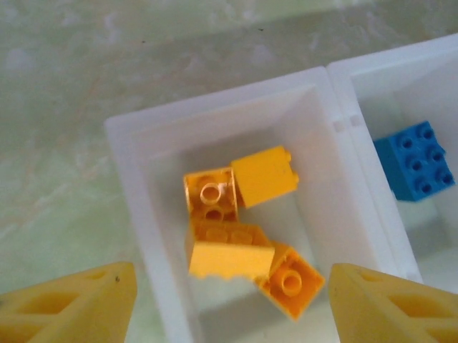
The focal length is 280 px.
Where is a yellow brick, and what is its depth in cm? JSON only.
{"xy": [265, 175], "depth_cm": 18.7}
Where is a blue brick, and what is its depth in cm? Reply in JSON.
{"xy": [411, 153], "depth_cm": 18.7}
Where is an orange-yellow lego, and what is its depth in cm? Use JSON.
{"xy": [293, 284], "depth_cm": 17.4}
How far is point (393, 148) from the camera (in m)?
0.187
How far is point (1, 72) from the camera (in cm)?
20.0
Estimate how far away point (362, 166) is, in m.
0.151
